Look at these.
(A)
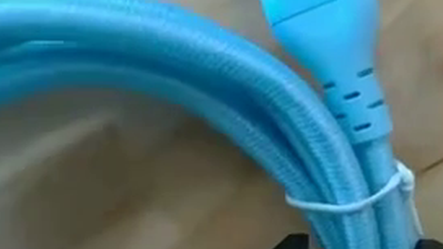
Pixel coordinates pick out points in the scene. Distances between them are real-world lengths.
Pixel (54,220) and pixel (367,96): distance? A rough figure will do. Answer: Roughly 7 cm in a straight line.
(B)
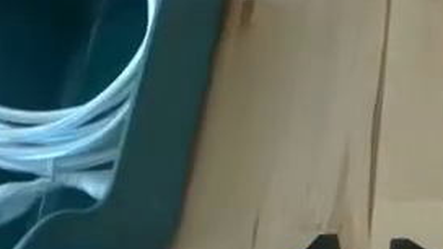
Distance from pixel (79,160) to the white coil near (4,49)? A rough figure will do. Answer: My estimate is 11 cm.
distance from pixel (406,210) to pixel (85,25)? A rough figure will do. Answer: About 26 cm.
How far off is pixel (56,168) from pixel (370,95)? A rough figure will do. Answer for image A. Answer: Close to 7 cm.
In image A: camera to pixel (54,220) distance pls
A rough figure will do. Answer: Around 12 cm.
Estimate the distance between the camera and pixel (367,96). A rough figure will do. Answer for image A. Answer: Maybe 9 cm.
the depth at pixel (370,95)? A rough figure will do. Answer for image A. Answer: That's 9 cm.
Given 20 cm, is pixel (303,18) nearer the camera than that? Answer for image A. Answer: yes
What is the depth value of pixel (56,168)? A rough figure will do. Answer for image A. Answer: About 11 cm.
